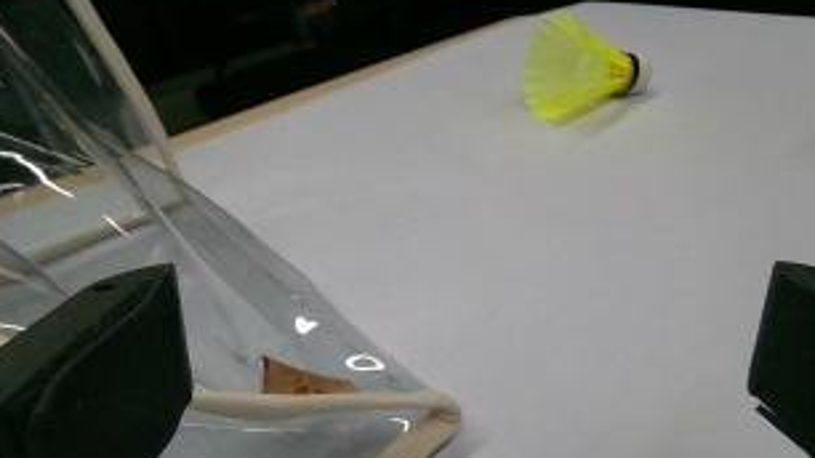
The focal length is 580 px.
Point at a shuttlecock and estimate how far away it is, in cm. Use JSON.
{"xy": [579, 65], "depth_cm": 36.5}
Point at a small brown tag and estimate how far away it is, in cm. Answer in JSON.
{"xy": [299, 376], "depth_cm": 16.9}
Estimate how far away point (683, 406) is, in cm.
17.6
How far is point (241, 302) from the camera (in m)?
0.241
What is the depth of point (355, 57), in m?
1.395
